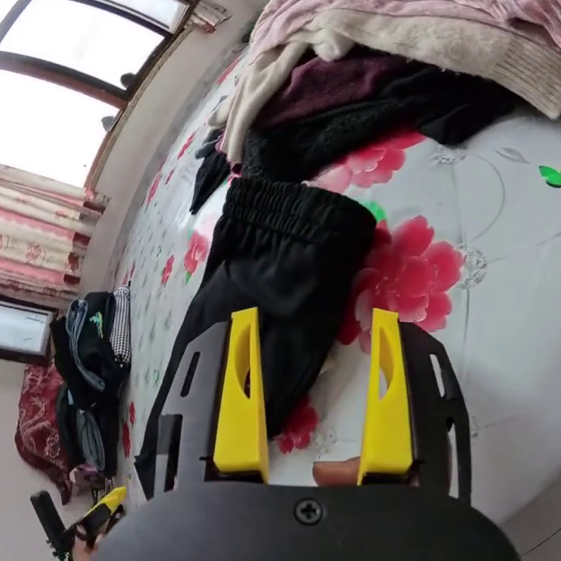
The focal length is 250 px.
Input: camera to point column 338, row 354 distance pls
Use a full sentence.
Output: Point column 338, row 354 appears at a camera distance of 25.1 centimetres.
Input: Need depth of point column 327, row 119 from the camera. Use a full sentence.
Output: The range from the camera to point column 327, row 119 is 35.7 centimetres.
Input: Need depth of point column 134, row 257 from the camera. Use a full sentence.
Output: From the lens, point column 134, row 257 is about 132.0 centimetres away.
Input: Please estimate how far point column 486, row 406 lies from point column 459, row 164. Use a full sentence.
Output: The Euclidean distance from point column 486, row 406 to point column 459, row 164 measures 23.1 centimetres.
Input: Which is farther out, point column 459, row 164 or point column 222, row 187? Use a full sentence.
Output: As for point column 459, row 164 and point column 222, row 187, the farther away is point column 222, row 187.
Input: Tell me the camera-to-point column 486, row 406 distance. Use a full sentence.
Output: Measured from the camera, point column 486, row 406 is 13.3 centimetres away.
